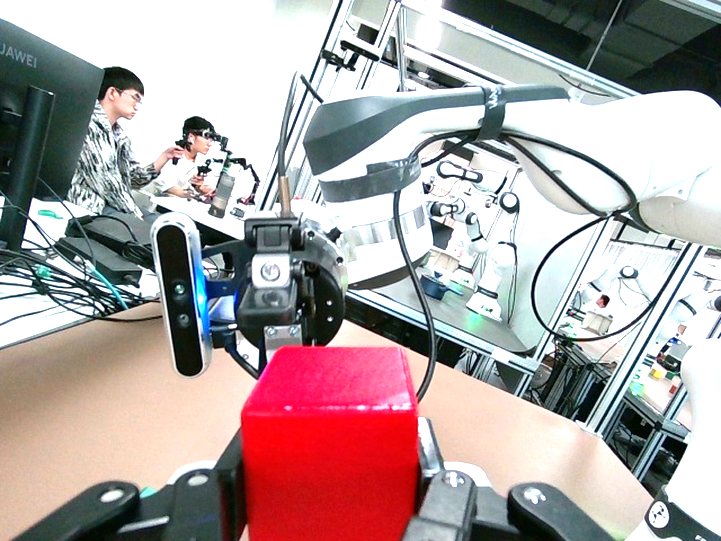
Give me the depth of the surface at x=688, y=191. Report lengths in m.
I'd say 0.420 m.
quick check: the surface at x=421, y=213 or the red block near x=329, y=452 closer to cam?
The red block near x=329, y=452 is nearer the lens.
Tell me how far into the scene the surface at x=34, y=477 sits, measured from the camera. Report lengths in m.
Estimated at 0.434 m.
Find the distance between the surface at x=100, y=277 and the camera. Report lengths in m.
Roughly 0.869 m.
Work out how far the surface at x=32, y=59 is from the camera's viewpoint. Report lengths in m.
The surface at x=32, y=59 sits about 0.811 m away.
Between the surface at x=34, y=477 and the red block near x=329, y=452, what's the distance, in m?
It comes to 0.479 m.
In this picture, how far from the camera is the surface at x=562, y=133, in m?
Roughly 0.398 m.
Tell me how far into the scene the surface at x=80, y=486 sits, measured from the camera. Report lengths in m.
Depth: 0.445 m.
